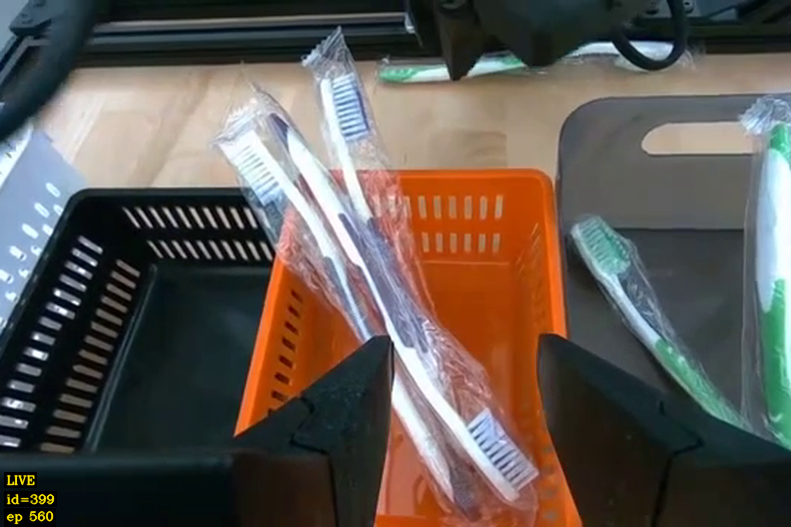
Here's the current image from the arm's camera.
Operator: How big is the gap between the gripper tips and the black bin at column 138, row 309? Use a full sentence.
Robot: The black bin at column 138, row 309 sits 0.208 metres from the gripper's fingertips.
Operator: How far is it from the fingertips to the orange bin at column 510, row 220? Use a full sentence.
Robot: The Euclidean distance from the gripper fingertips to the orange bin at column 510, row 220 is 0.121 metres.
